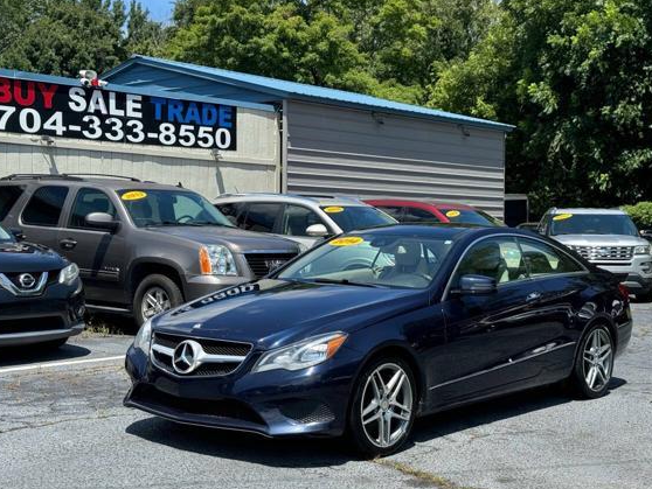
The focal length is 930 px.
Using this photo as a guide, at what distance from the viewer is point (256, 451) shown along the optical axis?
5.87 metres

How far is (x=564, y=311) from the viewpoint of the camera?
24.6ft

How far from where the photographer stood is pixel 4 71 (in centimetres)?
1430

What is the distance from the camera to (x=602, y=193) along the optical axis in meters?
37.4

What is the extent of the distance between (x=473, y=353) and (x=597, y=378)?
1925 millimetres

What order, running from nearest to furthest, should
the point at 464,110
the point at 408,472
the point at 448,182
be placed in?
the point at 408,472 → the point at 448,182 → the point at 464,110

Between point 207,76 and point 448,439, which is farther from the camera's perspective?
point 207,76

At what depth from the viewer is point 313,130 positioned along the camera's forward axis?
19.0 meters

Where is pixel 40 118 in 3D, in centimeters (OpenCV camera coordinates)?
(-451, -199, 1479)

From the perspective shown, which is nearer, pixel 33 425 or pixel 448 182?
pixel 33 425

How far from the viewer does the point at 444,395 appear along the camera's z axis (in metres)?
6.30

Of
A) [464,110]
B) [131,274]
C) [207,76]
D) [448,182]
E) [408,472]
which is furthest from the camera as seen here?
[464,110]

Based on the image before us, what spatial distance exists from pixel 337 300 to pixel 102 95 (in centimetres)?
1058

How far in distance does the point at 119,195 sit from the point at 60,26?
39.3 m

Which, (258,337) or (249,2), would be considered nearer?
(258,337)

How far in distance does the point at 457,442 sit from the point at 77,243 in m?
6.37

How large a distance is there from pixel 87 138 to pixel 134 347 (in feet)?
32.4

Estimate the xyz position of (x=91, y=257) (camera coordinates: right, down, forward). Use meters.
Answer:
(-2.76, 0.15, 11.01)

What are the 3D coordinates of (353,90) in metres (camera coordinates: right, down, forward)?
(1.25, -6.99, 42.24)

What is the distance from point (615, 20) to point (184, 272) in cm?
2743

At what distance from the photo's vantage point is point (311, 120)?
19.0 m

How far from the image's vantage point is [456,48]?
5045 centimetres

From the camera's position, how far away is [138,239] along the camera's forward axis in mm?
10617
